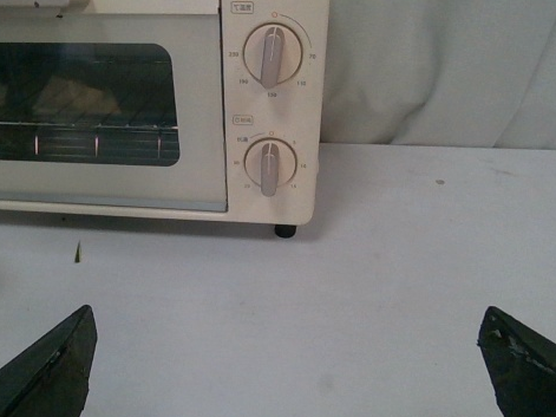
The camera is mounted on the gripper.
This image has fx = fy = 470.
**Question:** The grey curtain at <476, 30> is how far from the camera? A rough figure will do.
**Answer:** Roughly 47 centimetres.

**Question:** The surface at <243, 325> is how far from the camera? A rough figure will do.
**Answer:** Roughly 30 centimetres.

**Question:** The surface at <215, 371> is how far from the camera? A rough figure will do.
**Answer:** Roughly 27 centimetres.

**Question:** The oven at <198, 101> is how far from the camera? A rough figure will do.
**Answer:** Roughly 31 centimetres.

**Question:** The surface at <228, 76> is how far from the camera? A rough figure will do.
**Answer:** Roughly 29 centimetres.

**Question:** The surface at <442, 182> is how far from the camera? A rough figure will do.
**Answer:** Roughly 49 centimetres.

